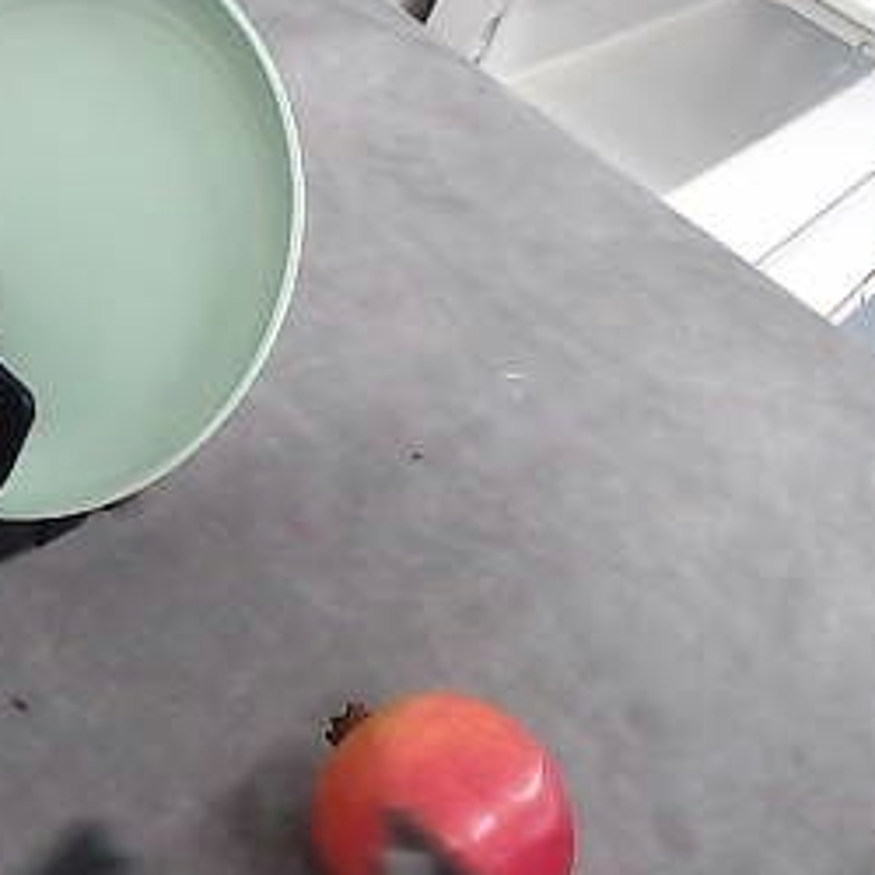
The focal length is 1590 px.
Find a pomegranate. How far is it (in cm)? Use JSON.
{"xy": [435, 757], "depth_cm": 47.4}
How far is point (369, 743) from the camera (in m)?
0.49
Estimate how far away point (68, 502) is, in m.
0.53
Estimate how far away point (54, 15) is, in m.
0.55
